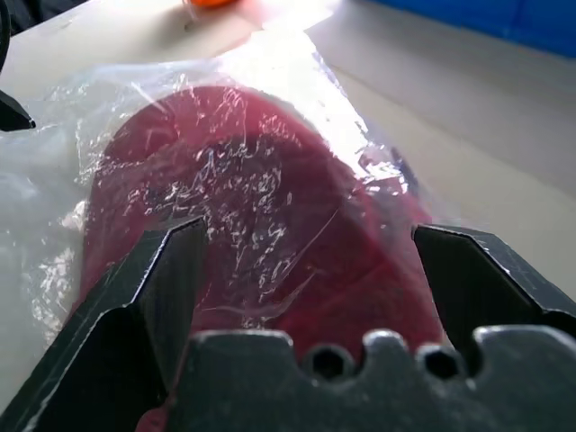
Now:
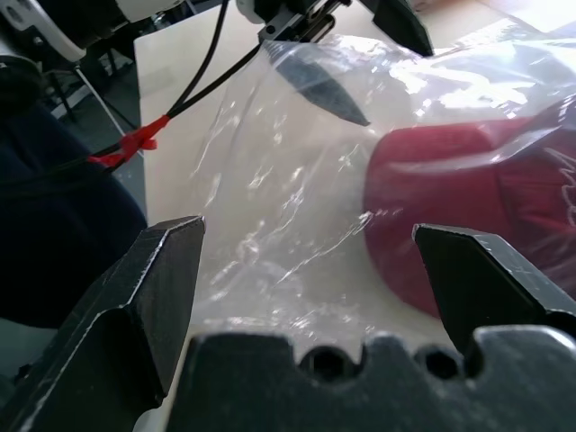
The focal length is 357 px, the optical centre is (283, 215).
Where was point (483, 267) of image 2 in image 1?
on the gripper
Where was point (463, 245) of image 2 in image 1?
on the gripper
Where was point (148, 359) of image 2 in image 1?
on the gripper
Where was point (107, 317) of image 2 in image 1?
on the gripper
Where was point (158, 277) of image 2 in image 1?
on the gripper
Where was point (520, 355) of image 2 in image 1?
on the gripper
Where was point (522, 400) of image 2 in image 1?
on the gripper
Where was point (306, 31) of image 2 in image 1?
out of view
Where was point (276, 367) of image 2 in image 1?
on the gripper
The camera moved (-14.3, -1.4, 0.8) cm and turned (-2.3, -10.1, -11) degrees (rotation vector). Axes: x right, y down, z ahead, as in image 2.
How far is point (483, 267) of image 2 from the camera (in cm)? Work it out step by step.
In image 1: it moves with the camera, so can't triangulate
Estimated depth ≈ 7.0 cm
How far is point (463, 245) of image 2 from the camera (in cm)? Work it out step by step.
In image 1: it moves with the camera, so can't triangulate
Estimated depth ≈ 7.8 cm
